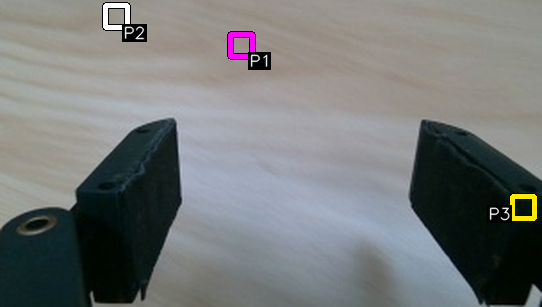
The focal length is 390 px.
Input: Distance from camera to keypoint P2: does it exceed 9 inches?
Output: nope
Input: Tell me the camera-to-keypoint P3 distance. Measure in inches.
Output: 2.6
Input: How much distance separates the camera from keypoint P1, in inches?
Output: 6.7
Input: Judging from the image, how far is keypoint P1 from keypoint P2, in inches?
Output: 2.5
